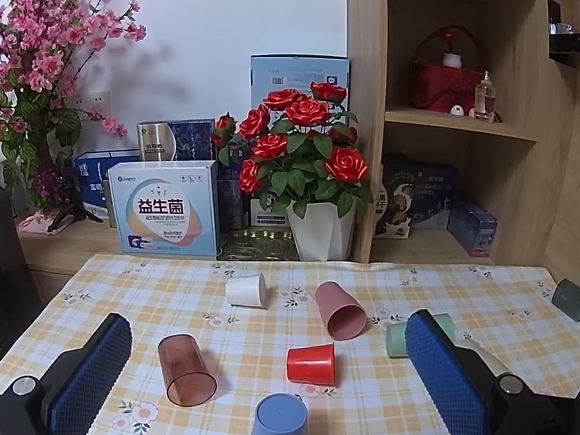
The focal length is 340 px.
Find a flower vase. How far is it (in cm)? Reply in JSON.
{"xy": [322, 236], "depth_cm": 76.1}
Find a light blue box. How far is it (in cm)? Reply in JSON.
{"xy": [165, 204], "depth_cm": 84.0}
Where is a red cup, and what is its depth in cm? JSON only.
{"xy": [312, 364], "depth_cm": 44.4}
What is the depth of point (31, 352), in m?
0.478
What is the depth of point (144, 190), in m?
0.829
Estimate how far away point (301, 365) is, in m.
0.449
